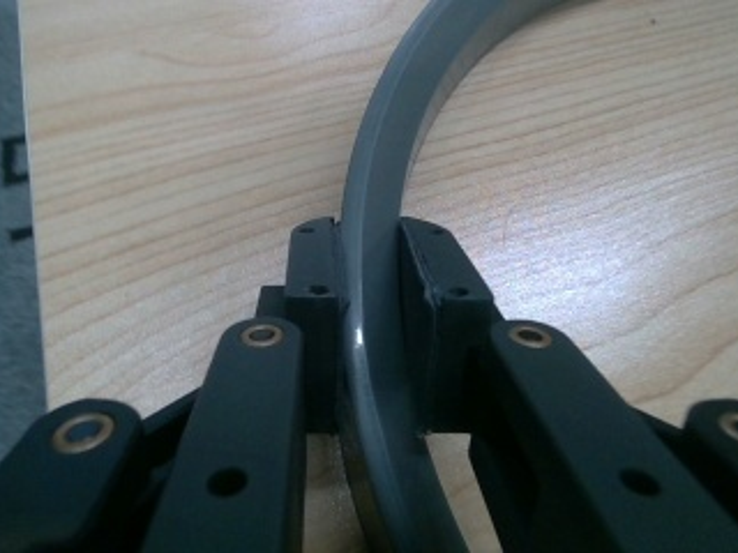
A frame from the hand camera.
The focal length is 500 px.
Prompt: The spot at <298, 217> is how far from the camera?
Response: 5 inches

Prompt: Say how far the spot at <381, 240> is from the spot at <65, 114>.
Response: 4 inches

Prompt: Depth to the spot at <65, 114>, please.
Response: 5 inches

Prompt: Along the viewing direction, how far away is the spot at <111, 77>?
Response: 5 inches

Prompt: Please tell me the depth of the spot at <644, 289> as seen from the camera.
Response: 5 inches

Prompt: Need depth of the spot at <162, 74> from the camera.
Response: 5 inches

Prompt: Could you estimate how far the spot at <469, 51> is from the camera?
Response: 5 inches

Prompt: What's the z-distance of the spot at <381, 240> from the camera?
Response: 4 inches

